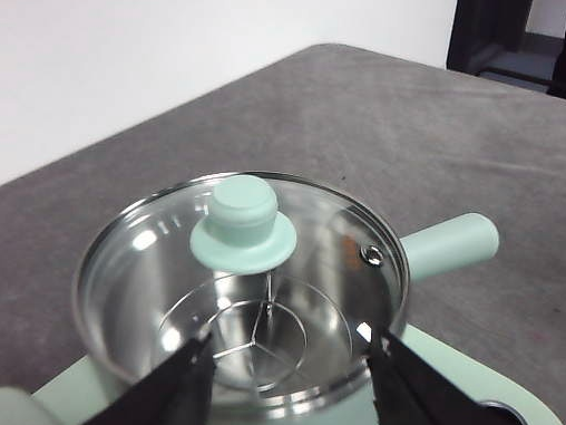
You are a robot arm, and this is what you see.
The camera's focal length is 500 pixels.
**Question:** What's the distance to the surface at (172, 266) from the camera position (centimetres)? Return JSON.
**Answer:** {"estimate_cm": 28.4}

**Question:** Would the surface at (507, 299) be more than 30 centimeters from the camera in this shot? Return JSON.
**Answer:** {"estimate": true}

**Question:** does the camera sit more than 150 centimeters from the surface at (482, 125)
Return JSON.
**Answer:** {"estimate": false}

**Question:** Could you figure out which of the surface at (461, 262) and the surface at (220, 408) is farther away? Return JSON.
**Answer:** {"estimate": "surface at (461, 262)"}

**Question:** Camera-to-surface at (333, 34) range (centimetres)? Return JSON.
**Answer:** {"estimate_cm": 95.4}

